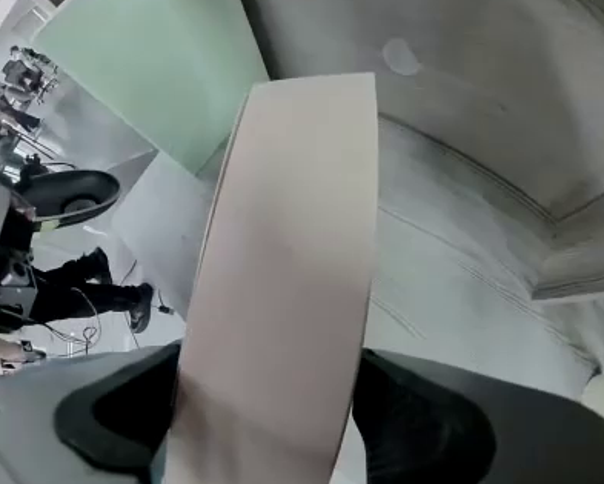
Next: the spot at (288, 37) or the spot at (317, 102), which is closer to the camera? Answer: the spot at (317, 102)
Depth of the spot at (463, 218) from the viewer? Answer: ~288 mm
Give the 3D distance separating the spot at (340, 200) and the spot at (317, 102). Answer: ~45 mm
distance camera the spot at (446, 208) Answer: ~295 mm
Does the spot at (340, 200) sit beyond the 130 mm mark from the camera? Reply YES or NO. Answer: NO
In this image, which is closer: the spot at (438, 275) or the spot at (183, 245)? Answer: the spot at (438, 275)
